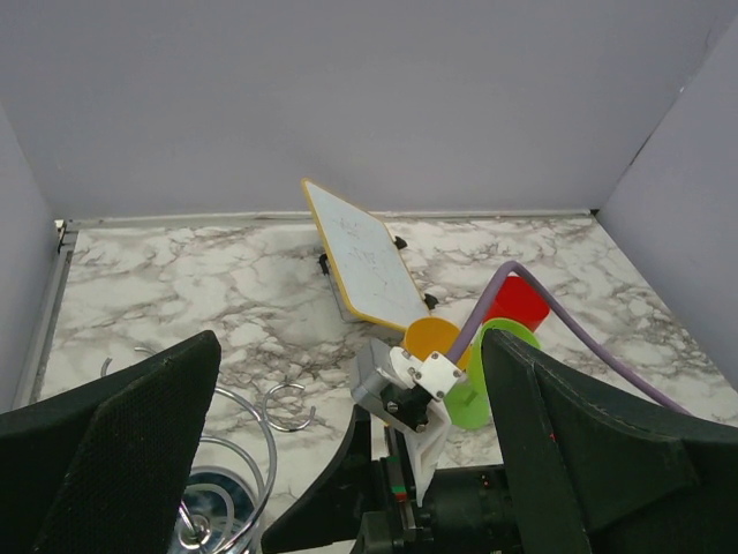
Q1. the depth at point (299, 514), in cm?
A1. Approximately 30 centimeters

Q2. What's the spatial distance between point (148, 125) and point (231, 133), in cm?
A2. Approximately 13 centimeters

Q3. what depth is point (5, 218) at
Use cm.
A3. Approximately 61 centimeters

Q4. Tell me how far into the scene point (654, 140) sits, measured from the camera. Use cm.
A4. Approximately 98 centimeters

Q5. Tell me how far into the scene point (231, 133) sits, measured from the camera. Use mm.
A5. Approximately 749 millimeters

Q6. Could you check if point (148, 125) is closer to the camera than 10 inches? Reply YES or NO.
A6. NO

